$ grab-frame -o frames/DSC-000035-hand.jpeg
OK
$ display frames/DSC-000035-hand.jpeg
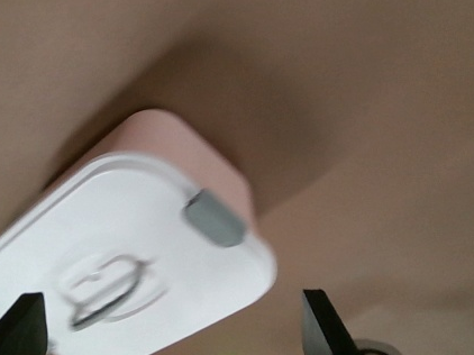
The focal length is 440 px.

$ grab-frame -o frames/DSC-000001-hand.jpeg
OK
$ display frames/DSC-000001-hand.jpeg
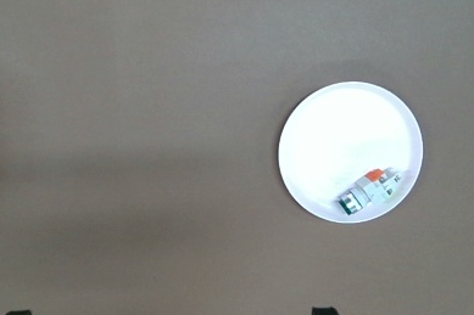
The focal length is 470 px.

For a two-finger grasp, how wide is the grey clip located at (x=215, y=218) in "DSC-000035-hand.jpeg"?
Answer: 36 millimeters.
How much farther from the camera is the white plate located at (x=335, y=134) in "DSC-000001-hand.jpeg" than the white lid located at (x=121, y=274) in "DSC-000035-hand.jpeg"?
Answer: 159 millimeters.
